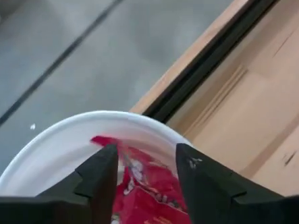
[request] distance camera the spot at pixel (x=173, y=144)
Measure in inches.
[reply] Roughly 4.7 in from the viewpoint.
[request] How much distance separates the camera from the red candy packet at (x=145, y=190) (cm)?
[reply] The camera is 13.7 cm from the red candy packet at (x=145, y=190).
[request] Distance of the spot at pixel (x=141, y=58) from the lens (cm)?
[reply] Roughly 141.4 cm from the viewpoint.
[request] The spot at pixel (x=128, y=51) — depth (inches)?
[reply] Maybe 57.8 in.
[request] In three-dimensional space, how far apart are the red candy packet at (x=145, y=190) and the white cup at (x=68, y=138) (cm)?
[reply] It comes to 5.9 cm.
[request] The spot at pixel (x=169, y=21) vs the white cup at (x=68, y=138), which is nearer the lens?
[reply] The white cup at (x=68, y=138) sits closer.
